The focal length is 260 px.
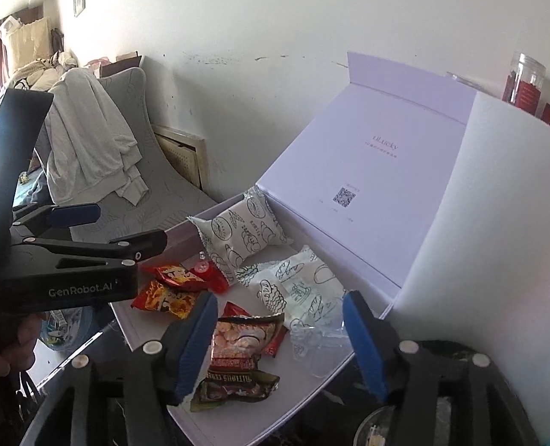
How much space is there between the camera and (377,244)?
250 millimetres

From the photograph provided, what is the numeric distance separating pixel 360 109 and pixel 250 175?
47.7 cm

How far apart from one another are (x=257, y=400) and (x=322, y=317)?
0.096 metres

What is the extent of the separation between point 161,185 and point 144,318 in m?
0.670

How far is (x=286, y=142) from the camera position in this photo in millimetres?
613

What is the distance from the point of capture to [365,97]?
33.2cm

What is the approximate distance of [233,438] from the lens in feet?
0.551

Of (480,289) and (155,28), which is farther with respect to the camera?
(155,28)

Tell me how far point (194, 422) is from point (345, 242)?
232 mm

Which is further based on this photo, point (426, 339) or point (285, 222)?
point (285, 222)

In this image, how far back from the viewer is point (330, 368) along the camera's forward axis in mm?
219

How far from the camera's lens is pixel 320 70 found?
0.457 metres

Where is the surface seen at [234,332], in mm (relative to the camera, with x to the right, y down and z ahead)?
(-32, 85, 190)

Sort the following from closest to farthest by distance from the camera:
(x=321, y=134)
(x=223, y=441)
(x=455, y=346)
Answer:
(x=223, y=441) < (x=455, y=346) < (x=321, y=134)

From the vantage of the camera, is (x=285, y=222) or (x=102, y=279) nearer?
(x=102, y=279)

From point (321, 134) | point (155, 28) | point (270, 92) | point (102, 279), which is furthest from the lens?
point (155, 28)

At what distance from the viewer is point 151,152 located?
2.652 ft

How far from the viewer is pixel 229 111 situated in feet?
2.215

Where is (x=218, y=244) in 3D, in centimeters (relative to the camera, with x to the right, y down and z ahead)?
(-6.2, 2.3, 28.4)

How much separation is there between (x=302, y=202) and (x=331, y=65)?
323 mm

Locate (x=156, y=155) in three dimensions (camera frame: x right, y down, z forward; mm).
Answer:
(-411, -234, 823)

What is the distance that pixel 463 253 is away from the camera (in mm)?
159

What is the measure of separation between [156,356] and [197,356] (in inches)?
0.70
